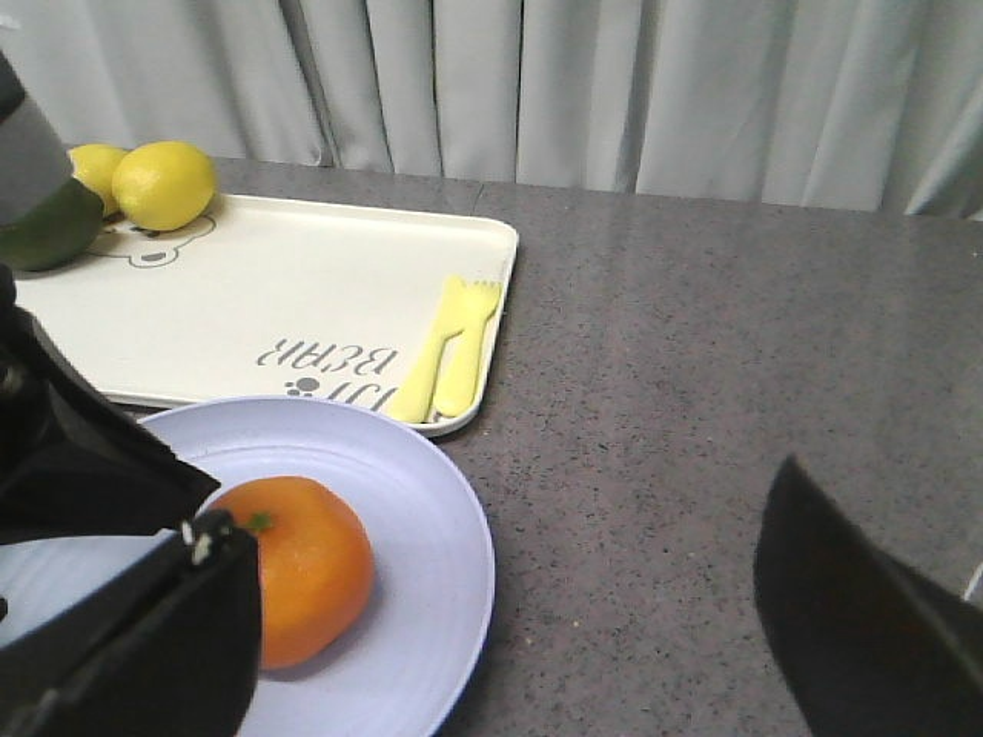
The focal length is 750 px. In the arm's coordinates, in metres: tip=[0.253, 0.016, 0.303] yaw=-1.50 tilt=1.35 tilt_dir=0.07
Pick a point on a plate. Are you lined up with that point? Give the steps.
Plate: at (438, 524)
Going straight down, the gripper lands: below the picture
Error right in the picture ≈ -0.028 m
Error up in the picture ≈ 0.169 m
Picture right, in the arm's axes = (cos(yaw), sin(yaw)) = (cos(-1.50), sin(-1.50)) = (0.071, -0.997)
Picture up, in the arm's axes = (-sin(yaw), cos(yaw)) = (0.997, 0.071)
Move = error right × picture right + error up × picture up = -0.028 × (0.071, -0.997) + 0.169 × (0.997, 0.071) = (0.167, 0.040) m
Target = tip + move = (0.253, 0.016) + (0.167, 0.040) = (0.420, 0.056) m
Distance to move = √(0.167² + 0.040²) = 0.172 m
Lined up (within 0.02 m)? 0.172 ≥ 0.02, so no
